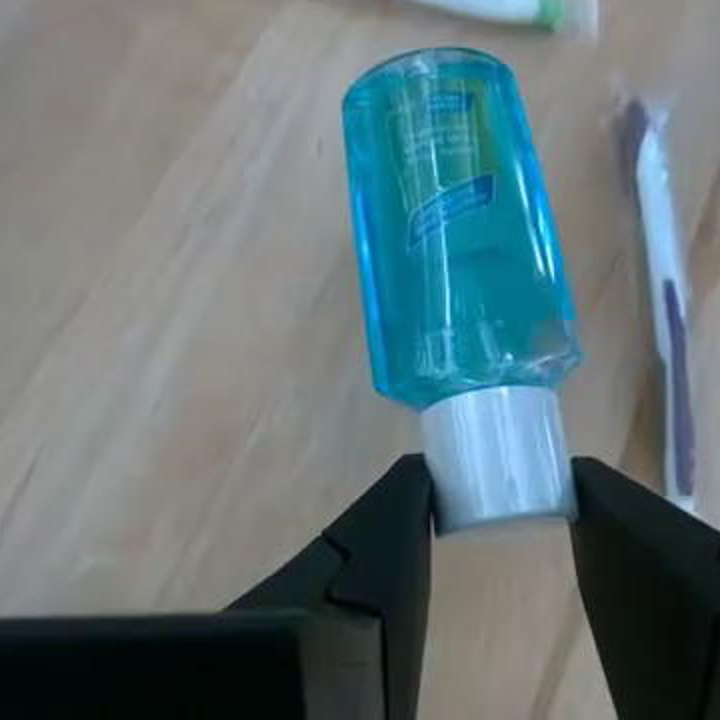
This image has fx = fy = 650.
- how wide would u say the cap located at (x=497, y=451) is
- 2.1 cm.
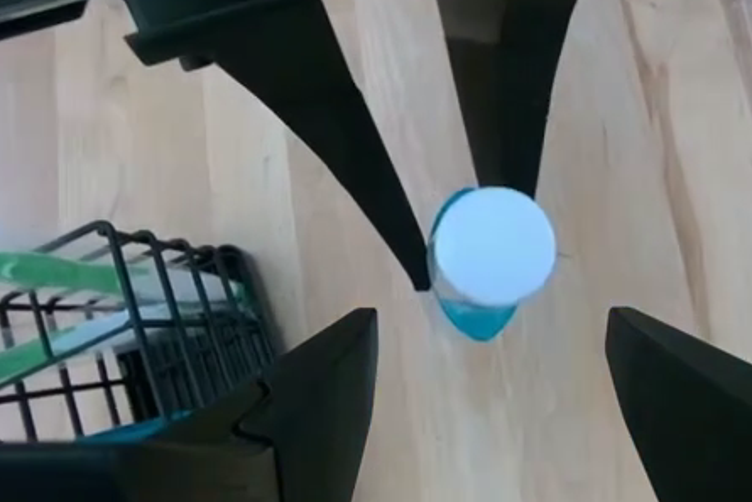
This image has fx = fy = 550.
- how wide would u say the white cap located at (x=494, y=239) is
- 2.2 cm.
